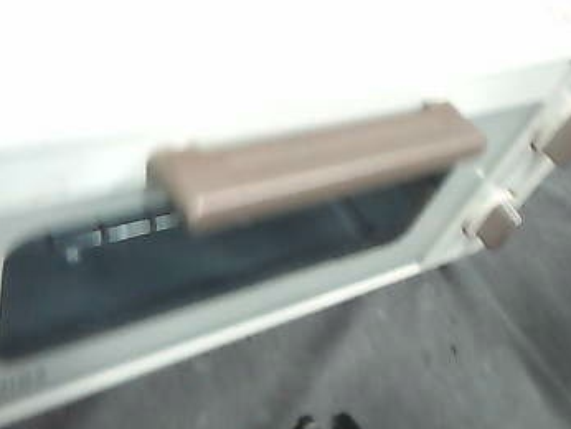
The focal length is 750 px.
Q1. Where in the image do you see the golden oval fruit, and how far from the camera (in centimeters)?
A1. Not in view

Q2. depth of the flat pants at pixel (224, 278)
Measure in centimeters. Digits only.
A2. Not in the image

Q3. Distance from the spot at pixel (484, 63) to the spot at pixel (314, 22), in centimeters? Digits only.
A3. 7.6

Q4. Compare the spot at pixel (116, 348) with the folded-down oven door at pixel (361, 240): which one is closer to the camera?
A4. Not in the image

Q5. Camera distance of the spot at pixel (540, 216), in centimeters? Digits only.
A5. 60.1

